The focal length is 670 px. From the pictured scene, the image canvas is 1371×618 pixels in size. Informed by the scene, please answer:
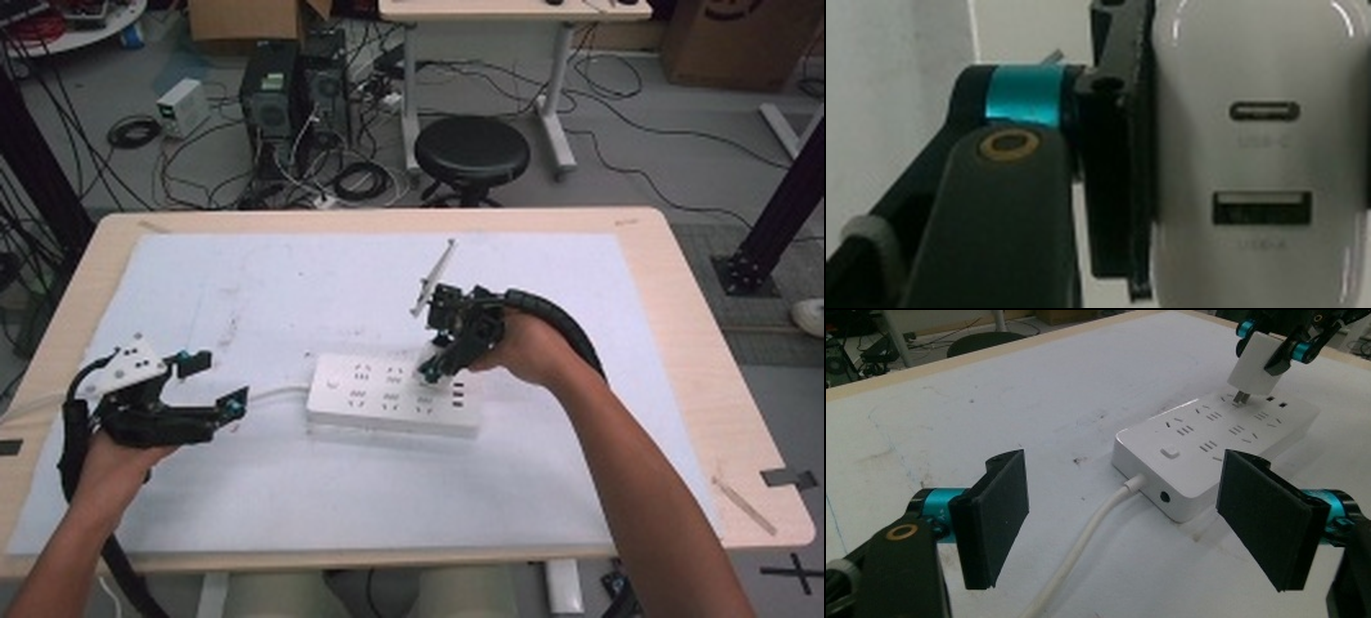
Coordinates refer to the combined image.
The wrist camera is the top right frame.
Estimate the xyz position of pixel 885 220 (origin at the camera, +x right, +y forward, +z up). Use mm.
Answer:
(-22, 75, -7)

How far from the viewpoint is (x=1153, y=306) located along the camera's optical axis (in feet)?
0.486

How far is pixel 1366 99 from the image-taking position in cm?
8.8

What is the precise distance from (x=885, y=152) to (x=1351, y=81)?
13.3 centimetres

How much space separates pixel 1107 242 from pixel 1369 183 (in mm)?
38

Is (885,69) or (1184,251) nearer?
(1184,251)

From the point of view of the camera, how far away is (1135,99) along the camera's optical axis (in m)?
0.080

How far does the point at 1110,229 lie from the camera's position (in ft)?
0.280

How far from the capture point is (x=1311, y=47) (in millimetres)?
85

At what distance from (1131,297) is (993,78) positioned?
7.3 centimetres

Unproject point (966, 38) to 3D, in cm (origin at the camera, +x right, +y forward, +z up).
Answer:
(-3.4, 18.1, 3.1)

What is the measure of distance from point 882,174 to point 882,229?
0.386 ft

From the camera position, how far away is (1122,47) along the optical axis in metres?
0.088

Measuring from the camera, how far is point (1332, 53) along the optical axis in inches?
3.36

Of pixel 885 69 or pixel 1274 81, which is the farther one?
pixel 885 69

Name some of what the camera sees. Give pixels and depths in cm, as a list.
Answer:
- charger (1261, 152): 9.0 cm

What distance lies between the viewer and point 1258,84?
0.286 feet
